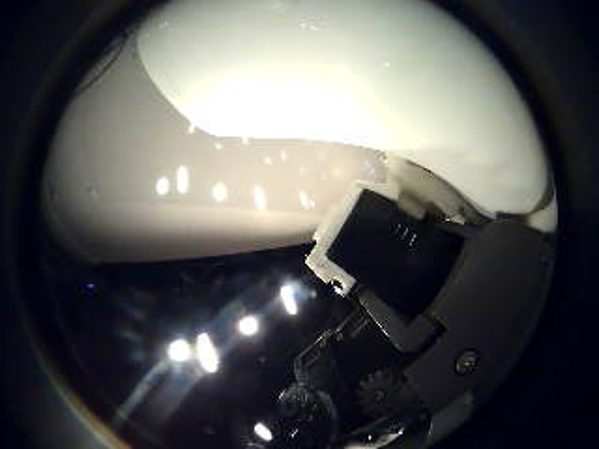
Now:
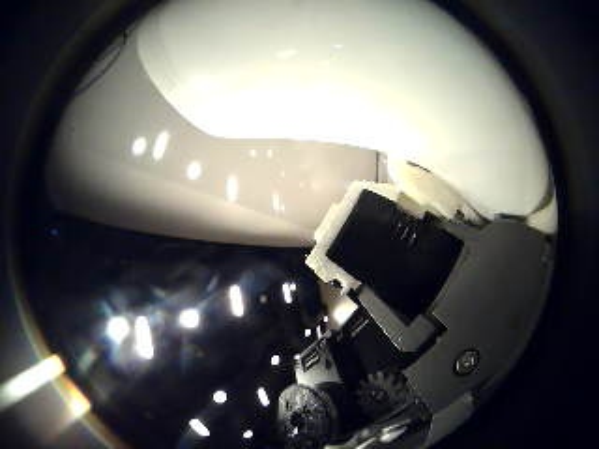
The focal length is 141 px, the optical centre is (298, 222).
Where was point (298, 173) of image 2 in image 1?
[315, 166]
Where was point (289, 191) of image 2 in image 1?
[312, 185]
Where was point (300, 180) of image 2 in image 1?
[319, 172]
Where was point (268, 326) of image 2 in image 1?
[323, 319]
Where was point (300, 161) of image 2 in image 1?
[314, 156]
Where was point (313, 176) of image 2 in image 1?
[330, 165]
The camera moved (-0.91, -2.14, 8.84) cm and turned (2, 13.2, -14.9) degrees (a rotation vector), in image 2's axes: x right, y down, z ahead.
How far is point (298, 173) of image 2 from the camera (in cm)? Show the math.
Same point in image 1: (315, 166)
Lens distortion: small
Without the rotation = (315, 166) rotated by (-2, -13.2, 14.9) degrees = (296, 174)
Shift in x = 296 − 298 = -2 px, too small to triangulate
Estimated depth ≈ 105.1 cm
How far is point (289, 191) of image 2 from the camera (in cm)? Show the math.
Same point in image 1: (312, 185)
Lens distortion: small
Without the rotation = (312, 185) rotated by (-2, -13.2, 14.9) degrees = (288, 191)
Shift in x = 288 − 289 = -1 px, too small to triangulate
Estimated depth ≈ 124.9 cm
